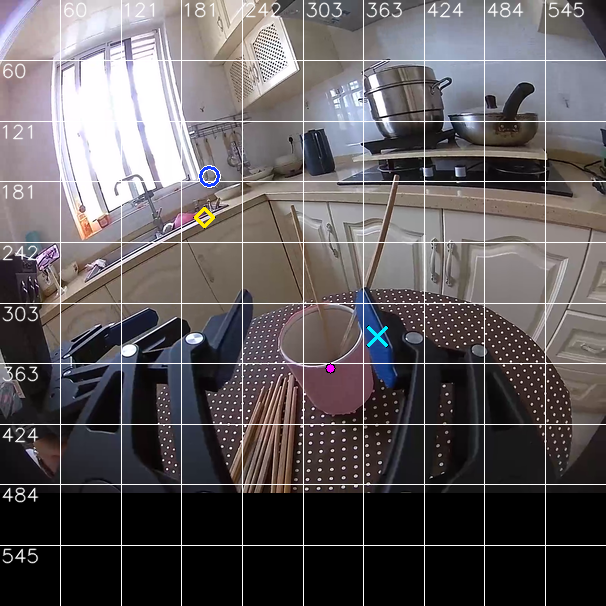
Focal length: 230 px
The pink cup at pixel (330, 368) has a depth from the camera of 16.5 cm.
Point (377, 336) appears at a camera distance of 8.5 cm.
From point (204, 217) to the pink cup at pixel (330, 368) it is 97.2 cm.
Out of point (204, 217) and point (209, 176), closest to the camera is point (204, 217).
